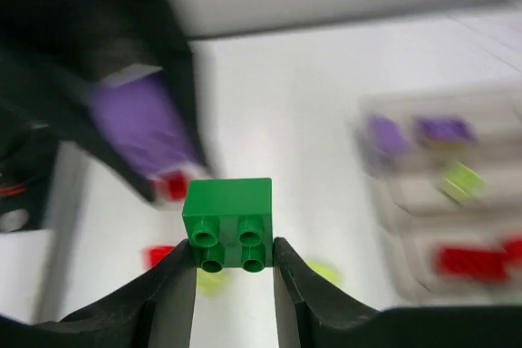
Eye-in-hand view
From the viewpoint of this photo, the small pale yellow-green plastic brick @ (462, 184) is 0.409 meters away.
The small green brick @ (227, 213) lies at roughly 0.124 meters from the camera.
The small green brick @ (227, 213) is roughly 0.031 meters across.
